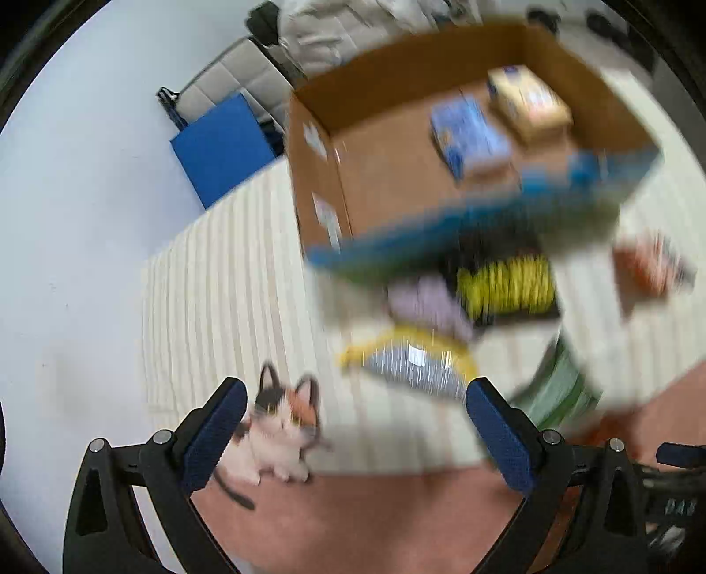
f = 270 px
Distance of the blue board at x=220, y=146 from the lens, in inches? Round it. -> Somewhere near 25 inches.
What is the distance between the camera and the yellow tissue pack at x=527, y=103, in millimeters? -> It's roughly 211 millimeters from the lens.
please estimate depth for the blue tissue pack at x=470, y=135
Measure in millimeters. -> Its depth is about 252 millimeters.
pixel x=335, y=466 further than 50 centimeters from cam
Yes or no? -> no
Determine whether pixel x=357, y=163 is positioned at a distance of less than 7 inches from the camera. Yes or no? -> no
